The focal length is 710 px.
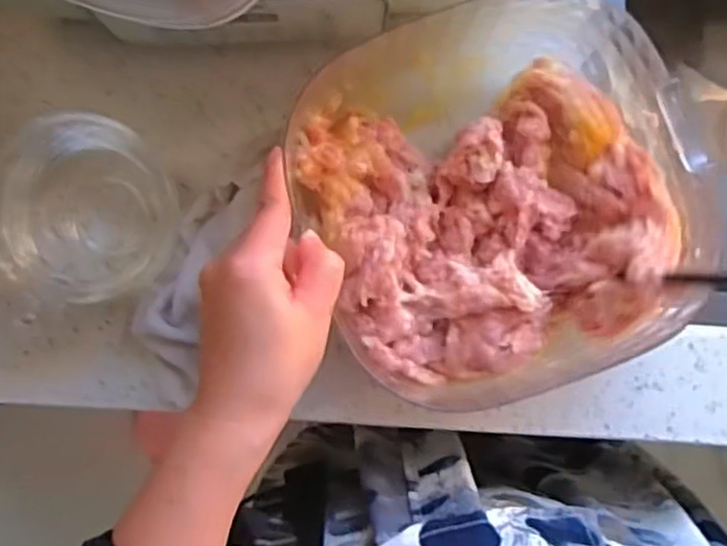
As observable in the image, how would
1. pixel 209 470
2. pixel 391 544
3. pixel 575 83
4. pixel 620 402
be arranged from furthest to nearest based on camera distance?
pixel 620 402 → pixel 575 83 → pixel 391 544 → pixel 209 470

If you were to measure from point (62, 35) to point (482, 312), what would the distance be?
0.32m

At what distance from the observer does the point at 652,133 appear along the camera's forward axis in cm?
38.6

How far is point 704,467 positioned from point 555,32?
96.3 cm

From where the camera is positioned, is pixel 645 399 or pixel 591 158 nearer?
pixel 591 158

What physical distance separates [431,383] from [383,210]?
0.342 ft

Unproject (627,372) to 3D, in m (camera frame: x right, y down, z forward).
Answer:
(0.164, 0.062, 0.455)

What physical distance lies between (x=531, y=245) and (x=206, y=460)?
0.719 feet

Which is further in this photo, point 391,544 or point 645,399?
point 645,399

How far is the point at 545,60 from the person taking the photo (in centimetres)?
43.1

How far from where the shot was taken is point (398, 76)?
41.8 cm

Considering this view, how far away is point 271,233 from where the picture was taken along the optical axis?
33.8cm

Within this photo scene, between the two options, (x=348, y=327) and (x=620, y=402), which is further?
(x=620, y=402)

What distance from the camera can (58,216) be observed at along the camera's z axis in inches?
16.31

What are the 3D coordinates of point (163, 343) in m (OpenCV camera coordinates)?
(-0.122, 0.043, 0.431)

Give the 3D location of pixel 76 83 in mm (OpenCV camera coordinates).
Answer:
(-187, -123, 450)

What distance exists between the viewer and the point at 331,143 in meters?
0.40

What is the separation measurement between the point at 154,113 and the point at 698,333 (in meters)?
0.37

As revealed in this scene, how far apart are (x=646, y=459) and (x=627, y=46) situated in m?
0.39

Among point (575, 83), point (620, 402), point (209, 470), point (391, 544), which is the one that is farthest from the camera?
point (620, 402)

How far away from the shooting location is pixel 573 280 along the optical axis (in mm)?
407

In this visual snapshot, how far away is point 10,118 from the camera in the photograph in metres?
0.45

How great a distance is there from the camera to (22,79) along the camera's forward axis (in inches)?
17.62
